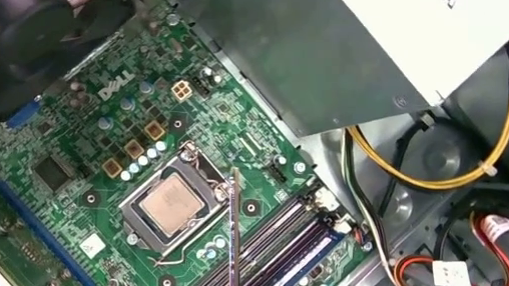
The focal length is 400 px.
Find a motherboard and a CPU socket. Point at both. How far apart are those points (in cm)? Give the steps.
Motherboard: at (65, 226), depth ~ 25.8 cm
CPU socket: at (176, 203), depth ~ 25.8 cm
Offset across the image ~ 7.4 cm
Depth offset = 25.8 - 25.8 = 0.0 cm
Distance = sqrt(offset across the image**2 + depth offset**2) = sqrt(7.4**2 + 0.0**2) = 7.4 cm
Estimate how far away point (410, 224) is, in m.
0.288
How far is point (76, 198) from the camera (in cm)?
26.0
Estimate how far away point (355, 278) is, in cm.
28.2
